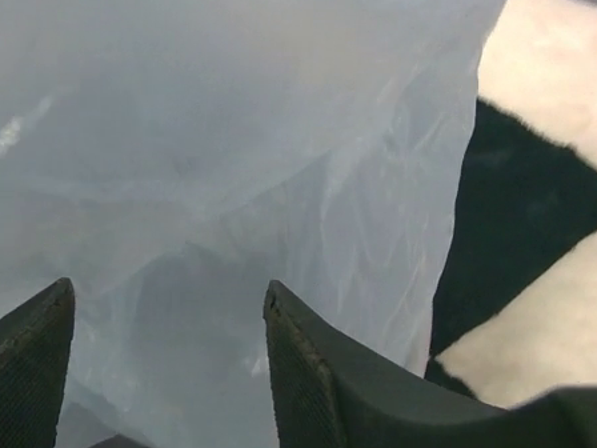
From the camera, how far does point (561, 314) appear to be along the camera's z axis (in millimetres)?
353

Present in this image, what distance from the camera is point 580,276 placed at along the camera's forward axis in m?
0.353

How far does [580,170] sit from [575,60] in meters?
0.079

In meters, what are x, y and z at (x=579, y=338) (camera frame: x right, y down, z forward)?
(0.151, 0.063, 0.349)

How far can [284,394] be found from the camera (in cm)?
12.0

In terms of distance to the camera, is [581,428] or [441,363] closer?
[581,428]

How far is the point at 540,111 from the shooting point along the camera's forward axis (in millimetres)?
375

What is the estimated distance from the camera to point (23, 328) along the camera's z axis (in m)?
0.099

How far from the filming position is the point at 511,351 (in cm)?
36.4

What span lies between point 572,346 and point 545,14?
8.57 inches

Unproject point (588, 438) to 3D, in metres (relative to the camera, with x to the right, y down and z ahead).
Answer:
(0.017, 0.013, 0.038)

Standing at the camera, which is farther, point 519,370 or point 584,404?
point 519,370

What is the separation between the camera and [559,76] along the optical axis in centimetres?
38.6

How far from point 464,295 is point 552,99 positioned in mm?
130

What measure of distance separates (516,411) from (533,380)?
0.343m

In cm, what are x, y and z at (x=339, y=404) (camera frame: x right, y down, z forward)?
(0.5, 2.4, 7.9)

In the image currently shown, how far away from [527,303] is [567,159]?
8.6 centimetres

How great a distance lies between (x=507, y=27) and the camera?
0.403m

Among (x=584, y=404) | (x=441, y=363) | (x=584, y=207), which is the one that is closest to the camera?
(x=584, y=404)

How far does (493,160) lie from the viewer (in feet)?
1.196

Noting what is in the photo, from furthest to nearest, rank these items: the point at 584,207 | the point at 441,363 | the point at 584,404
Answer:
the point at 441,363, the point at 584,207, the point at 584,404

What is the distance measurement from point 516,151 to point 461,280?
83 mm
